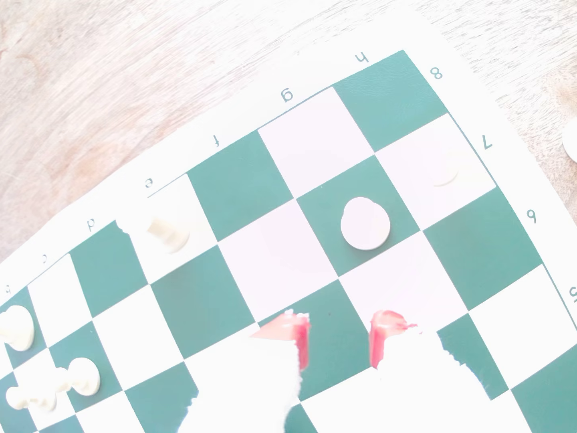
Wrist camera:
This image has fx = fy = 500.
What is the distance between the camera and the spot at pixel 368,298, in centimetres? About 18.8 centimetres from the camera.
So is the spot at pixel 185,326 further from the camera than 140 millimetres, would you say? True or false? true
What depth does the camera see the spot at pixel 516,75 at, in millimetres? 194 millimetres from the camera.
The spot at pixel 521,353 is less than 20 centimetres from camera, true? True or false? true
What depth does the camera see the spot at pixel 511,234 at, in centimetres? About 18.0 centimetres from the camera.
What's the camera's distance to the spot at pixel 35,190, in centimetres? Around 24.1 centimetres.
